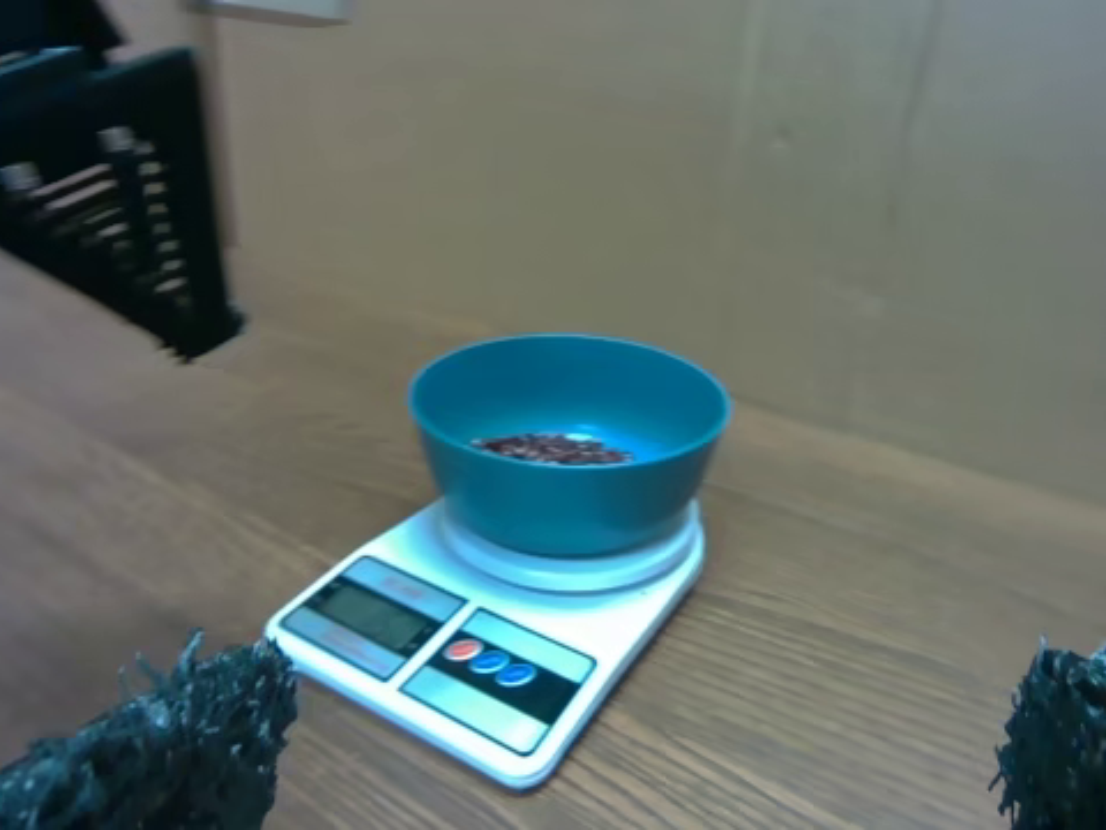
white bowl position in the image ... White bowl not found.
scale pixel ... (459, 669)
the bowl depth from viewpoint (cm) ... 32
